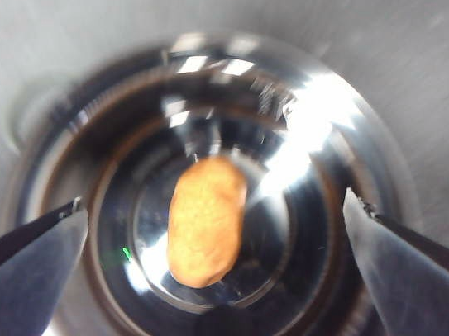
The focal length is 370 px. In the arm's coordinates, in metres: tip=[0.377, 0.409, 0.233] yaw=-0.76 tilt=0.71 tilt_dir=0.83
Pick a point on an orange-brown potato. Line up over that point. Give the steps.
Orange-brown potato: at (205, 220)
Spot straight below the gripper: (220, 234)
Gap right in the image ≈ -0.010 m
Gap up in the image ≈ 0.009 m
Image right, in the arm's axes = (cos(yaw), sin(yaw)) = (cos(-0.76), sin(-0.76)) = (0.725, -0.689)
Image up, in the arm's axes = (-sin(yaw), cos(yaw)) = (0.689, 0.725)
Move = gap right · image right + gap up · image up = -0.010 · (0.725, -0.689) + 0.009 · (0.689, 0.725) = (-0.001, 0.013) m
Goal = tip + move = (0.377, 0.409) + (-0.001, 0.013) = (0.376, 0.422) m
Distance to move = √((-0.001)² + 0.013²) = 0.013 m
Lined up before the move (within 0.02 m)? 0.013 < 0.02, so yes
